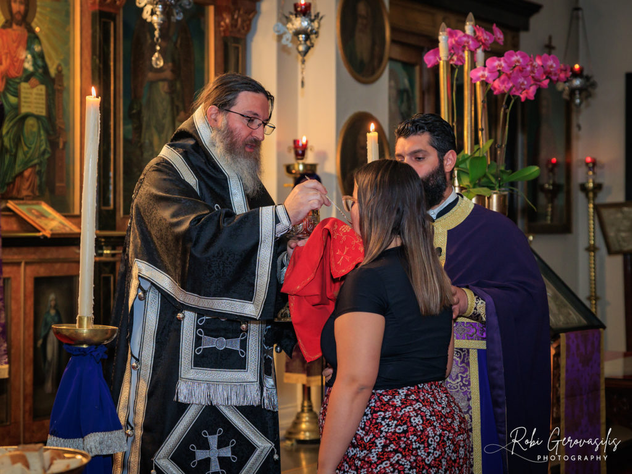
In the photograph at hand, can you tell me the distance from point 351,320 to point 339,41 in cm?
435

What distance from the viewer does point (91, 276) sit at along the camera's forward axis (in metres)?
1.89

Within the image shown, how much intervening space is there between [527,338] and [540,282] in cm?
22

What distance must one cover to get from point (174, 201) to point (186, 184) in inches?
6.1

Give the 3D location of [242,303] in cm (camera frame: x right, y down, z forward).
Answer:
(-23, 21, 227)

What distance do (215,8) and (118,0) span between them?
93 centimetres

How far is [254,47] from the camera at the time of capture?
583 cm

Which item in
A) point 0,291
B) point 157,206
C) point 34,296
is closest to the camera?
point 157,206

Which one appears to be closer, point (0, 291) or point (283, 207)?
point (283, 207)

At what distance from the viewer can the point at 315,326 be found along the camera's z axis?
240 centimetres

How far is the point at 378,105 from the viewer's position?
638 centimetres

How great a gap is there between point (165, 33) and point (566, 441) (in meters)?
3.94

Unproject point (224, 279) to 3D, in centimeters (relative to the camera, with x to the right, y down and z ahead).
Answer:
(-29, 13, 226)

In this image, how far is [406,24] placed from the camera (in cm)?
712

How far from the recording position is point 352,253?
2348 mm

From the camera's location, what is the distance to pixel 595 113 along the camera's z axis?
9305 millimetres

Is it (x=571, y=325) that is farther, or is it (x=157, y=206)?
(x=571, y=325)

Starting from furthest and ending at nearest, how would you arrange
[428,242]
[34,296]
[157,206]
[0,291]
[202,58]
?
[202,58] → [34,296] → [0,291] → [157,206] → [428,242]

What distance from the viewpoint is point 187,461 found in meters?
2.49

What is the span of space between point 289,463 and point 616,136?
6.48 meters

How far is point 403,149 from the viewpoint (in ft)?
9.30

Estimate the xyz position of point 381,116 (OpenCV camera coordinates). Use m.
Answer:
(0.58, -1.07, 6.41)

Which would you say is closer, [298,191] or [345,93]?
[298,191]
